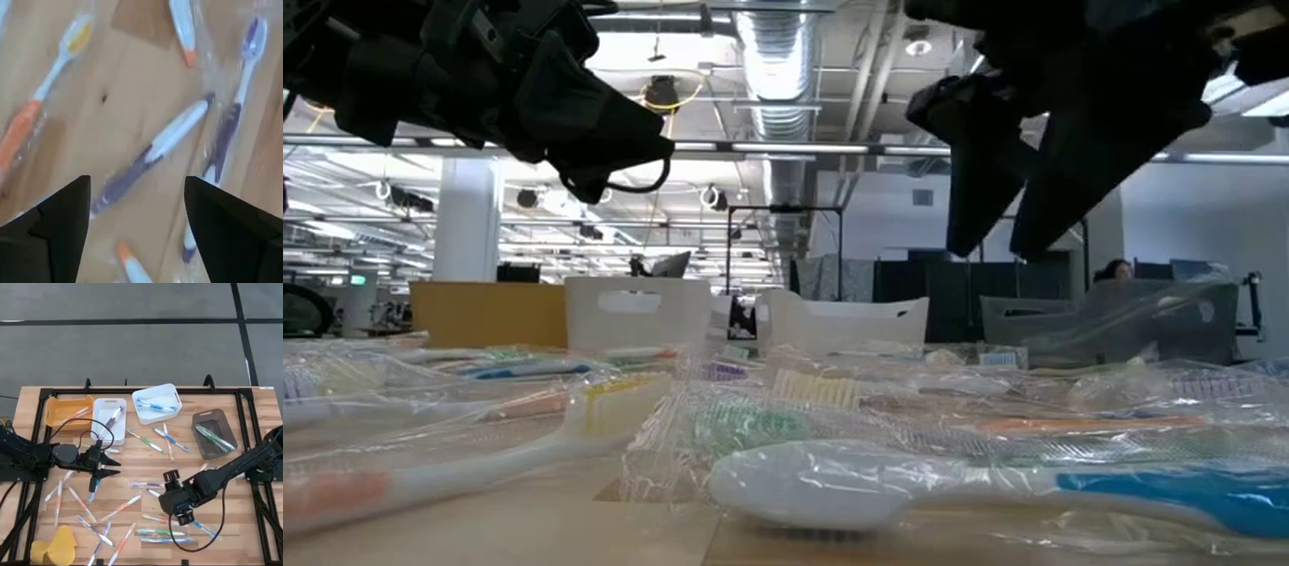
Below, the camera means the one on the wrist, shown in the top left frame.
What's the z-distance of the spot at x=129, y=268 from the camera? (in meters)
0.175

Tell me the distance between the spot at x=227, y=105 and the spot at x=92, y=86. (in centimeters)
10.2

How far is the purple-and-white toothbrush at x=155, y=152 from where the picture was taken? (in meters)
0.182

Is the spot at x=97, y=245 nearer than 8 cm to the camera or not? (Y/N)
N.

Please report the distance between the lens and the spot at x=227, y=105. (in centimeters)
20.0

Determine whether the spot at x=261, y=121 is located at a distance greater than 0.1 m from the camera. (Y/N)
Y.

